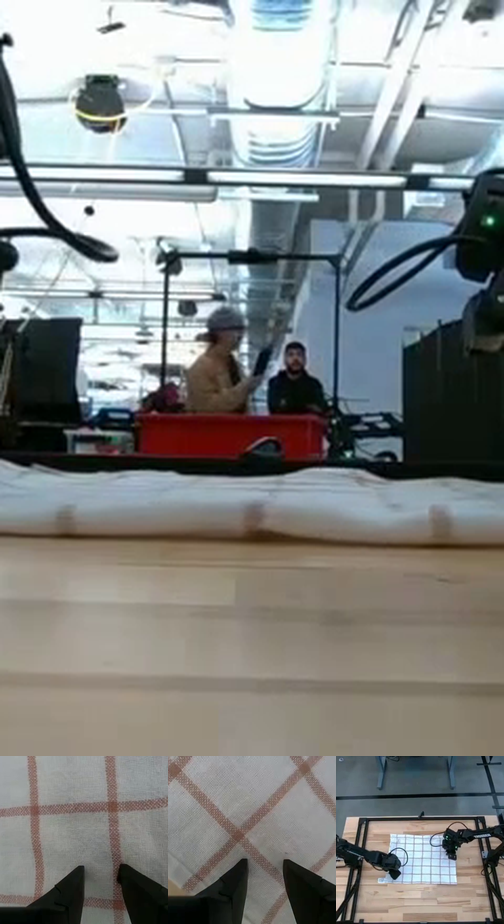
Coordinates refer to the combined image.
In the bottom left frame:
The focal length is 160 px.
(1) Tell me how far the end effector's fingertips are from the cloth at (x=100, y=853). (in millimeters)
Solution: That's about 15 mm.
